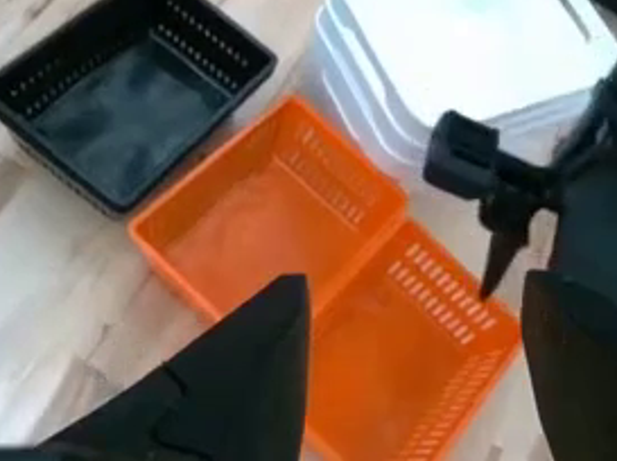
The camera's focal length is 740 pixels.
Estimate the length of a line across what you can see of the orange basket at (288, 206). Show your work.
Physical span: about 23.4 cm
Edge pixels: (210, 156), (459, 430)
Span in the image = sqrt((459 - 210)^2 + (430 - 156)^2) = 370 px
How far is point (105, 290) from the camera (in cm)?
46.1
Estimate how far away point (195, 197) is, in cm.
48.0
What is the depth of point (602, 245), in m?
0.333
